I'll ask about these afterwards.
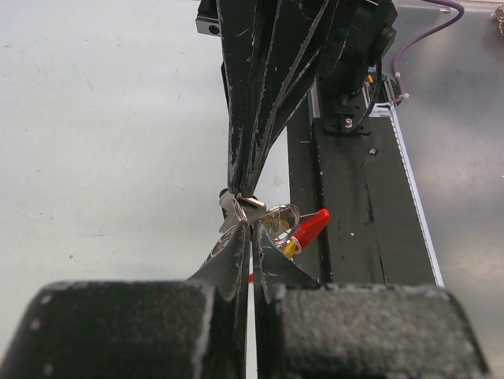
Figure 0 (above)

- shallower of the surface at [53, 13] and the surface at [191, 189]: The surface at [191, 189].
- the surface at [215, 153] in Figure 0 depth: 16.6 in.
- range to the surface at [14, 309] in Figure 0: 12.2 in.
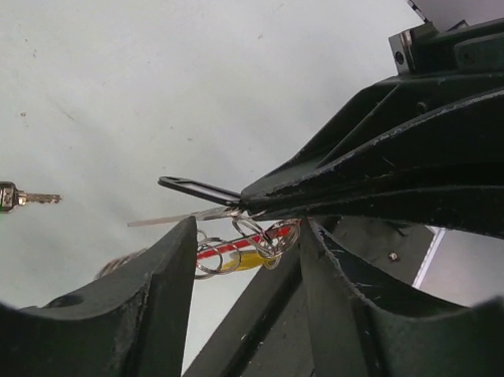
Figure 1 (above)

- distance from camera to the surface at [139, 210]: 13.7 in.
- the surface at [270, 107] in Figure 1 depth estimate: 17.3 in.
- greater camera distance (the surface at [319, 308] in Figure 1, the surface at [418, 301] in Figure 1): The surface at [319, 308] in Figure 1.
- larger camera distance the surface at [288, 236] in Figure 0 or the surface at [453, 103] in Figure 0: The surface at [453, 103] in Figure 0.
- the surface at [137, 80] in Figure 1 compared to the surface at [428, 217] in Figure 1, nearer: The surface at [428, 217] in Figure 1.
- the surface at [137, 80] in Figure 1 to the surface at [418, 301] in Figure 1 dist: 14.2 in.
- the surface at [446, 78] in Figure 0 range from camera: 20.6 in.
